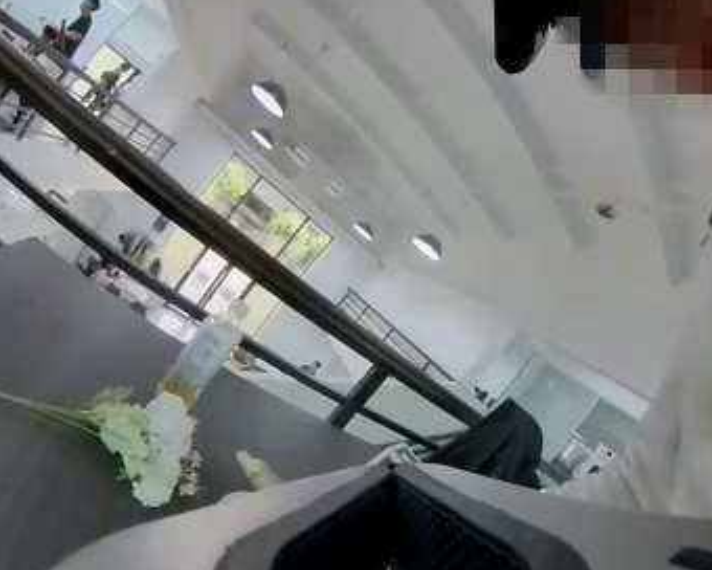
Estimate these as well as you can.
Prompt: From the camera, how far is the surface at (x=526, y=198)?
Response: 13.2 feet

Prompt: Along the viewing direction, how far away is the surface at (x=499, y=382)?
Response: 16.0 feet

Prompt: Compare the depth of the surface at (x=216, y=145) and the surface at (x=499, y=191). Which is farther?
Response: the surface at (x=216, y=145)

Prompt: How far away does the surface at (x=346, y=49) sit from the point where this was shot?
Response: 12.6 feet

